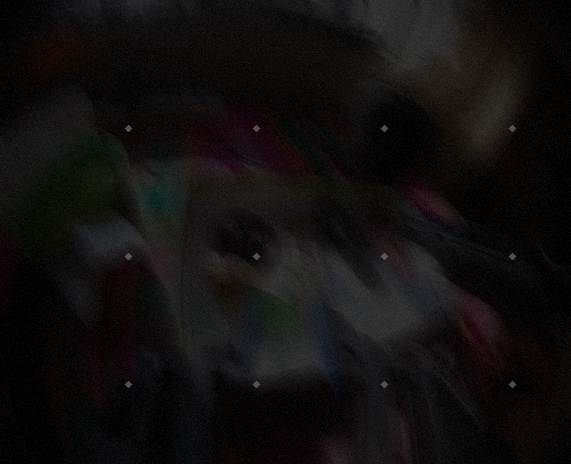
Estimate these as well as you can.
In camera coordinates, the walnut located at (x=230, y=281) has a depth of 12.4 centimeters.
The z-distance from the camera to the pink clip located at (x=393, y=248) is 19.3 centimeters.
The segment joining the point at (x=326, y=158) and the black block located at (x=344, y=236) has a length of 16.5 centimeters.
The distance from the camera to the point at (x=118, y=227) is 13.5 centimeters.
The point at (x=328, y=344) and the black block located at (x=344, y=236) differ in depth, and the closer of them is the point at (x=328, y=344).
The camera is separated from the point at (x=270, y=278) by 16.0 centimeters.
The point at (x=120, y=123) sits 22.9 centimeters from the camera.
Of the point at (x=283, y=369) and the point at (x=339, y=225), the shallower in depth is the point at (x=283, y=369).
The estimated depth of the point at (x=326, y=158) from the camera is 29.9 centimeters.
